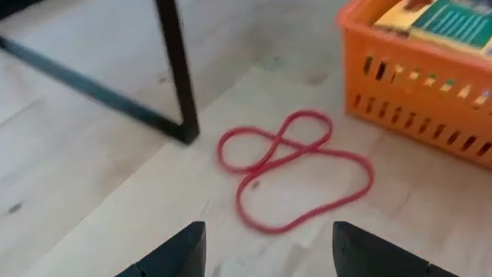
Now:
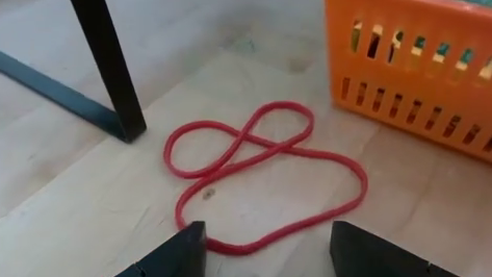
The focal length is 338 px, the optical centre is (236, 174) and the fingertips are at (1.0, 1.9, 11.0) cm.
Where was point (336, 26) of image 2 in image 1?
[352, 56]
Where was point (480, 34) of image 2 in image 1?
[458, 71]
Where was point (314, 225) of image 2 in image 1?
[334, 208]
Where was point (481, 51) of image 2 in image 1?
[459, 81]
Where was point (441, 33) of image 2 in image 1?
[430, 68]
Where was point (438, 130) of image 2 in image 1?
[428, 134]
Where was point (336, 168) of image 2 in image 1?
[350, 164]
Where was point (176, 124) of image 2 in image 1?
[223, 129]
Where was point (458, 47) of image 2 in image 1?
[442, 77]
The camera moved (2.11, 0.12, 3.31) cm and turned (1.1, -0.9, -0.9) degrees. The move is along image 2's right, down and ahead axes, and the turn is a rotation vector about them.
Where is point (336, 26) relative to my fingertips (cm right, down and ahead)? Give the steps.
In image 1: (352, 56)
Lens distortion: small
Without the rotation = (352, 56) rotated by (-1.1, 0.9, 0.9) degrees = (359, 64)
Parallax in y = 64 - 26 = 38 px
Pixels from centre = 64 - 174 = -110 px
Depth = (focal length * move down - pixels from centre * move ahead) / parallax = (338 * 0.12 - (-110) * 3.31) / 38 = (40.56 - (-364.1)) / 38 = 404.66 / 38 = 10.6 cm
Right of the camera = (x - centre x) * depth / focal length = (336 - 236) * 10.6 / 338 = 3.1 cm
Down from the camera = (y - centre y) * depth / focal length = (26 - 174) * 10.6 / 338 = -4.6 cm
Offset = (right, down, depth) - fingertips = (3.1, -4.6, 10.6) - (1.0, 1.9, 11.0) = (2.1, -6.5, -0.4) cm
Between the fingers? no
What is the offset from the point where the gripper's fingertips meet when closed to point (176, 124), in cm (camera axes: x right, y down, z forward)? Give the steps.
In image 1: (223, 129)
Lens distortion: small
Without the rotation = (223, 129) rotated by (-1.1, 0.9, 0.9) degrees = (229, 135)
Parallax in x = 229 - 176 = 53 px
Pixels from centre = 229 - 236 = -7 px
Depth = (focal length * move right - pixels from centre * move ahead) / parallax = (338 * 2.11 - (-7) * 3.31) / 53 = (713.18 - (-23.17)) / 53 = 736.35 / 53 = 13.9 cm
Right of the camera = (x - centre x) * depth / focal length = (176 - 236) * 13.9 / 338 = -2.5 cm
Down from the camera = (y - centre y) * depth / focal length = (124 - 174) * 13.9 / 338 = -2.1 cm
Offset = (right, down, depth) - fingertips = (-2.5, -2.1, 13.9) - (1.0, 1.9, 11.0) = (-3.5, -4.0, 2.9) cm
Between the fingers? no
